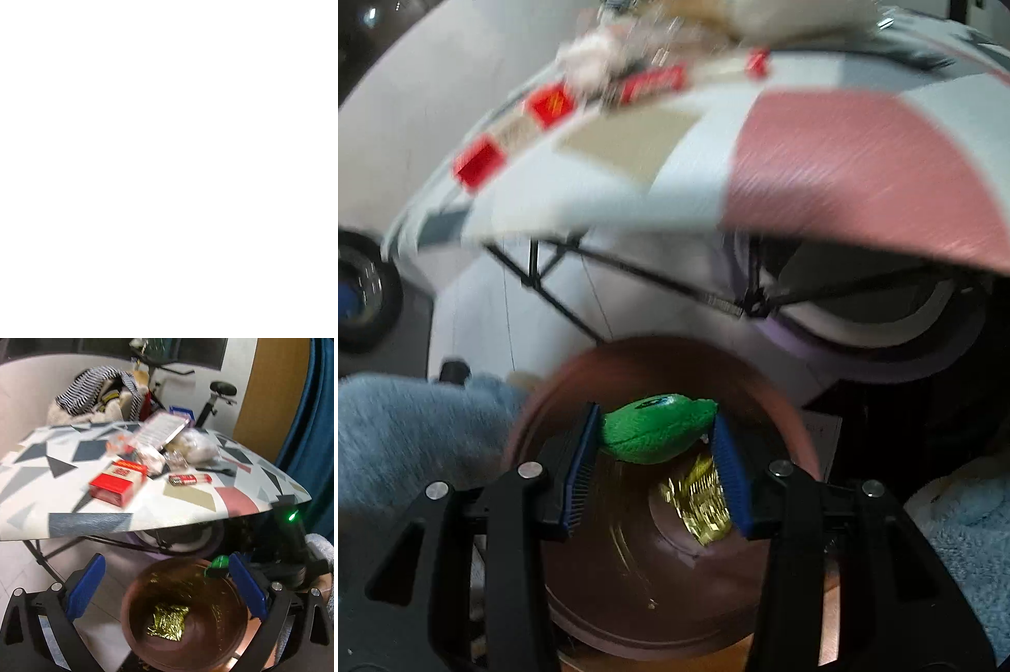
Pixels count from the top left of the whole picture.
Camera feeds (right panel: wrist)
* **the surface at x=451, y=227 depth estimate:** 16 cm
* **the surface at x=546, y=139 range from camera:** 15 cm
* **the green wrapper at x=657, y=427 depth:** 10 cm
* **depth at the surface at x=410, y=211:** 28 cm
